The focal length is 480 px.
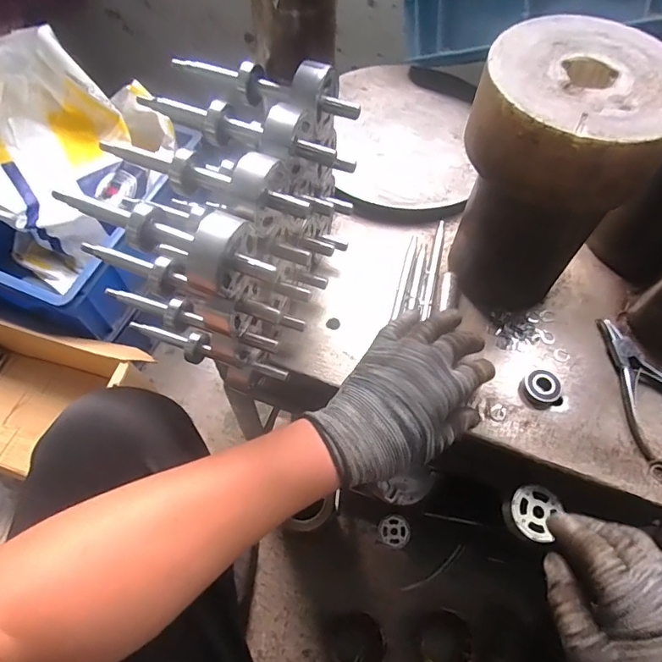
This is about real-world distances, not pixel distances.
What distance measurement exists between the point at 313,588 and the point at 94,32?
1235 mm

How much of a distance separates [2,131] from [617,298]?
93.4cm

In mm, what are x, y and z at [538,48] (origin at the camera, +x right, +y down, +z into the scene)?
(155, -210, 358)

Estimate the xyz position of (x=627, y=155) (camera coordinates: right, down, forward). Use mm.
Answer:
(197, -117, 320)

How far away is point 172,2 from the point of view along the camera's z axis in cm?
100.4

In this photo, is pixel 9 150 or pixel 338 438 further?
pixel 9 150

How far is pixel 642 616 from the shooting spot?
0.30 metres

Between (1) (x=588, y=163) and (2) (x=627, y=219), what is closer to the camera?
(1) (x=588, y=163)

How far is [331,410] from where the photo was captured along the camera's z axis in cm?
39.5

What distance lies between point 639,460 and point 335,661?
20.20 inches

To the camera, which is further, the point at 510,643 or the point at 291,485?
the point at 510,643

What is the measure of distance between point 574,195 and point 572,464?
23.4 cm

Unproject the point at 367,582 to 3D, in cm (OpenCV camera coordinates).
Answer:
(5.9, 40.3, 76.9)

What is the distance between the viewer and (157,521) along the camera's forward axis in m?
0.32

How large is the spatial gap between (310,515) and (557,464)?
37.2 cm

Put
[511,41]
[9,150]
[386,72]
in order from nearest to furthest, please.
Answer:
[511,41], [386,72], [9,150]

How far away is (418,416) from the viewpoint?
14.93 inches

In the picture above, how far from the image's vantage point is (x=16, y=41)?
31.01 inches

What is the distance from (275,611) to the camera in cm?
74.5

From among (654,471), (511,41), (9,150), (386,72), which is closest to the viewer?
(511,41)

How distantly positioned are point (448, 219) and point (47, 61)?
0.70 meters

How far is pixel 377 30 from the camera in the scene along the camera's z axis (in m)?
0.92

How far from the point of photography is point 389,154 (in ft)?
1.94
